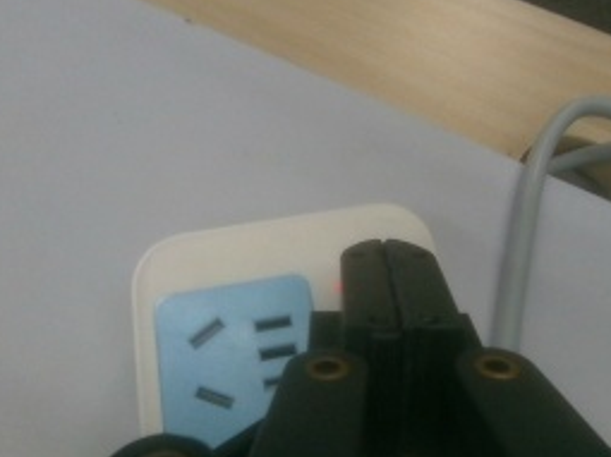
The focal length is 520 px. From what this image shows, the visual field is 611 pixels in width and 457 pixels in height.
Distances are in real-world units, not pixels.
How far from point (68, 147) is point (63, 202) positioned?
0.02 meters

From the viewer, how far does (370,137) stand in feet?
0.57

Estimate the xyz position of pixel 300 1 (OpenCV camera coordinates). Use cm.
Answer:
(-0.2, -9.8, 22.8)

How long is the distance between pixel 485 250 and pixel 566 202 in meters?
0.03

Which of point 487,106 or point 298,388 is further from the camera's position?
point 487,106

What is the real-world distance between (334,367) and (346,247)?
2.06 inches

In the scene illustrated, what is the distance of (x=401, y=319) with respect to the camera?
7.8cm

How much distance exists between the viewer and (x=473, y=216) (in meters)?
0.16

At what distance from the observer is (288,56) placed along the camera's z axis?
21.5 cm

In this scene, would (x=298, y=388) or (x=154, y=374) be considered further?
(x=154, y=374)

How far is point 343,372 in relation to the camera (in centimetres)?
7.0

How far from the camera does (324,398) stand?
0.06 m

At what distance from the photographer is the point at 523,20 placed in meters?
0.23

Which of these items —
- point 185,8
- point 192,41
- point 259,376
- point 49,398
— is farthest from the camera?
point 185,8

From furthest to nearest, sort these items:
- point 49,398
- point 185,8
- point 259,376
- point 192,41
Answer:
point 185,8
point 192,41
point 49,398
point 259,376

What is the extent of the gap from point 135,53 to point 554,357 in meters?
0.17

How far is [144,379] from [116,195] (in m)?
0.07

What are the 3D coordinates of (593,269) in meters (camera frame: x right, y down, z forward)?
(0.088, 0.012, 0.153)

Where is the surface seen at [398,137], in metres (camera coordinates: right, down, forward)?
(0.031, -0.030, 0.173)

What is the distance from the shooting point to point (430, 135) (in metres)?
0.17

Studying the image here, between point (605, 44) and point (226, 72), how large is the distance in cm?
16.6

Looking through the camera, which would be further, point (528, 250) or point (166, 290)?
point (528, 250)

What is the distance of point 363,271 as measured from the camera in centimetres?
9.1
